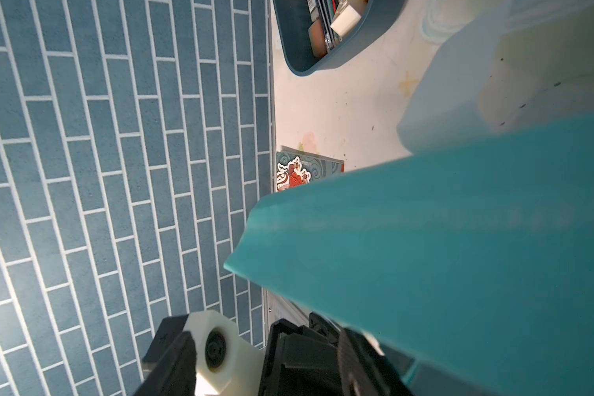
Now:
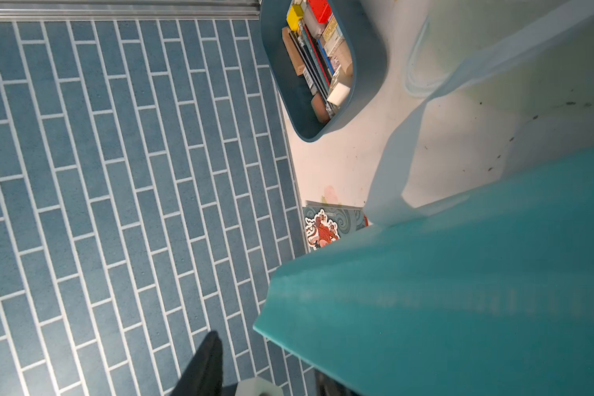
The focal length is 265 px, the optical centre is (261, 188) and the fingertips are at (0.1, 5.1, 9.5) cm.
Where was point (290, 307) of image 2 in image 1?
[270, 240]
